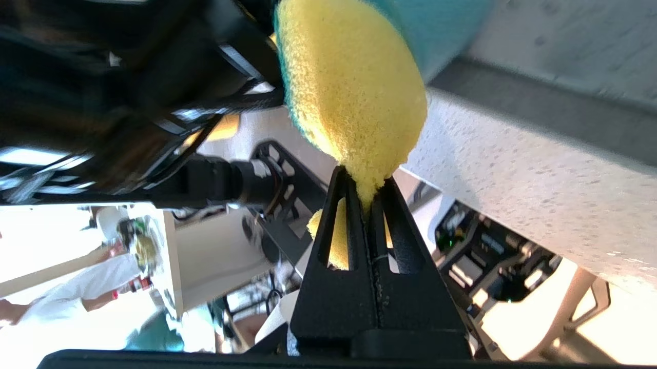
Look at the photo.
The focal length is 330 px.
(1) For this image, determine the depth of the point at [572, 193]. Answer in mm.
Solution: I'd say 288 mm.
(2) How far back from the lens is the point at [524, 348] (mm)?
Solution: The camera is 1017 mm from the point at [524, 348].
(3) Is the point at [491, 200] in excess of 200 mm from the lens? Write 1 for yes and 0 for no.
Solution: 1
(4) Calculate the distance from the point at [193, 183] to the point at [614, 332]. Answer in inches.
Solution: Straight line: 52.7 in.
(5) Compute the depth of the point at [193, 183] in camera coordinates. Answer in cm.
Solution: Roughly 48.4 cm.
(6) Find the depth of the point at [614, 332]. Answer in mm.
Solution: The point at [614, 332] sits about 1049 mm away.
